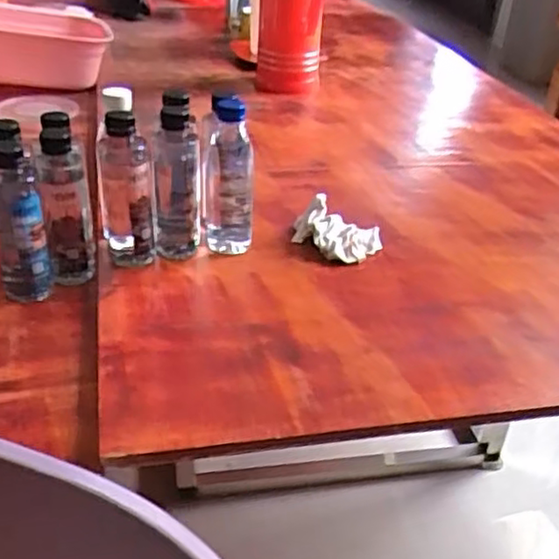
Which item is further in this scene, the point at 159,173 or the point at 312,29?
the point at 312,29

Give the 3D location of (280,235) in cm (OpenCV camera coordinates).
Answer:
(0.2, -5.9, 92.1)

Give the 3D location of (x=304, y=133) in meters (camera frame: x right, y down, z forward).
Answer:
(0.046, -0.266, 1.267)

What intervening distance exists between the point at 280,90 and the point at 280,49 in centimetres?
9.2

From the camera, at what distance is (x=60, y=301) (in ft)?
2.611

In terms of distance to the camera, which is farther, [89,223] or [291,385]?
[89,223]

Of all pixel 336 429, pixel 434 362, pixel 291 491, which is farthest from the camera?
pixel 291 491

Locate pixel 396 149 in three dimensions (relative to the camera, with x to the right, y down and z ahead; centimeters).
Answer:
(20.3, -22.5, 119.7)

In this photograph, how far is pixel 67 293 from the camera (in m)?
0.811

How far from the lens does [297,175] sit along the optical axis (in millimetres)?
1096

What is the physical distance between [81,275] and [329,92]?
883mm

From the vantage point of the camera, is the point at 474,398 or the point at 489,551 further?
the point at 489,551

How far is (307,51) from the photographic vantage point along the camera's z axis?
4.797 feet

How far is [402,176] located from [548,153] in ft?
1.031

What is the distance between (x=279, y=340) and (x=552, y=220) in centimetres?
52.2

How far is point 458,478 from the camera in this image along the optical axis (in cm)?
126.9

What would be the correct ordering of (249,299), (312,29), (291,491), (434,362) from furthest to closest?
(312,29) → (291,491) → (249,299) → (434,362)

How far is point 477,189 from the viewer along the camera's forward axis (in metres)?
1.074

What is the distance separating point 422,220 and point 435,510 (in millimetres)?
537

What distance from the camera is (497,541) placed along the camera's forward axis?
3.800ft

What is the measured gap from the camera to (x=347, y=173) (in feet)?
3.682

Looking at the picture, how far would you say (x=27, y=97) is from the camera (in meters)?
1.384

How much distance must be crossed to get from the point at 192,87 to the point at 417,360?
103.6cm
